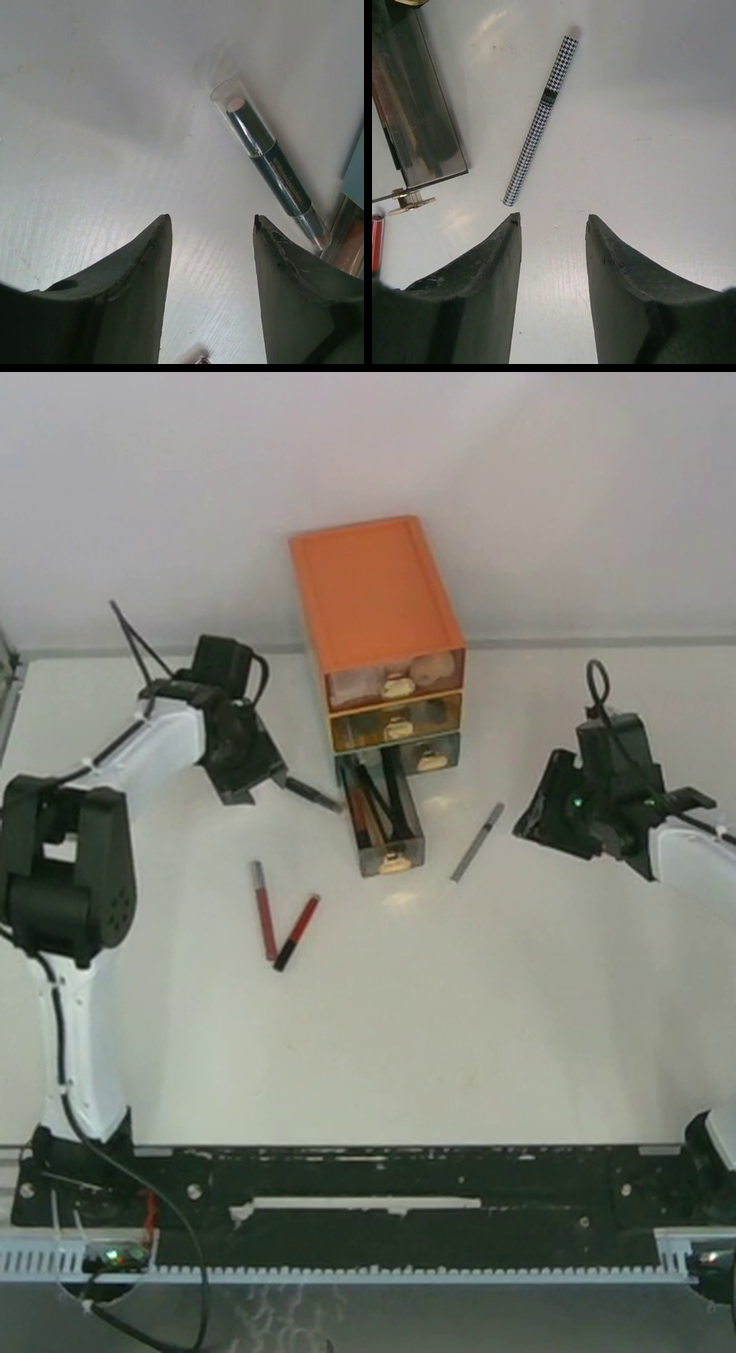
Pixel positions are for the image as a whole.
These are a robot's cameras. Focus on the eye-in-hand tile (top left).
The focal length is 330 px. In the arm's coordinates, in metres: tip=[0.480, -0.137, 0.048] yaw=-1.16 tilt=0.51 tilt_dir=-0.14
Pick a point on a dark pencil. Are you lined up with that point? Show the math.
Dark pencil: at (269, 163)
Spot straight below the gripper: (195, 189)
Gap right in the picture: about 0.039 m
Gap up in the picture: about 0.015 m
Picture right, in the arm's axes = (cos(yaw), sin(yaw)) = (cos(-1.16), sin(-1.16)) = (0.399, -0.917)
Picture up, in the arm's axes = (-sin(yaw), cos(yaw)) = (0.917, 0.399)
Move = gap right * picture right + gap up * picture up = 0.039 * (0.399, -0.917) + 0.015 * (0.917, 0.399) = (0.029, -0.030) m
Goal = tip + move = (0.480, -0.137) + (0.029, -0.030) = (0.509, -0.167) m
Distance to move = sqrt(0.029^2 + (-0.030)^2) = 0.042 m
Lined up (within 0.02 m)? 0.042 >= 0.02, so no
